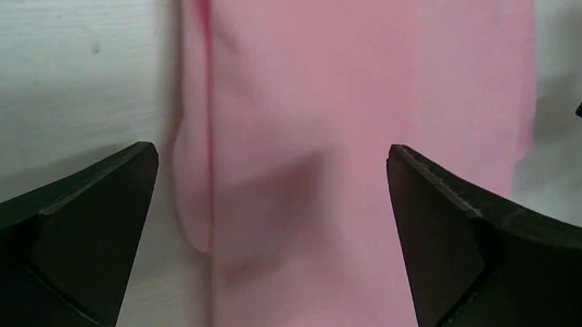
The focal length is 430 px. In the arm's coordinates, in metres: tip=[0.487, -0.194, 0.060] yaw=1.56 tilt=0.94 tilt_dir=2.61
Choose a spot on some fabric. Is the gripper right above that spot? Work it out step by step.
Fabric: pixel (271, 166)
Spot straight below the gripper: (239, 142)
Offset right in the picture ≈ 0.015 m
Offset up in the picture ≈ -0.012 m
Picture right, in the arm's axes = (cos(yaw), sin(yaw)) = (cos(1.56), sin(1.56)) = (0.011, 1.000)
Picture up, in the arm's axes = (-sin(yaw), cos(yaw)) = (-1.000, 0.011)
Move = offset right × picture right + offset up × picture up = 0.015 × (0.011, 1.000) + (-0.012) × (-1.000, 0.011) = (0.012, 0.015) m
Target = tip + move = (0.487, -0.194) + (0.012, 0.015) = (0.499, -0.179) m
Distance to move = √(0.012² + 0.015²) = 0.019 m
Lined up (within 0.02 m)? 0.019 < 0.02, so yes
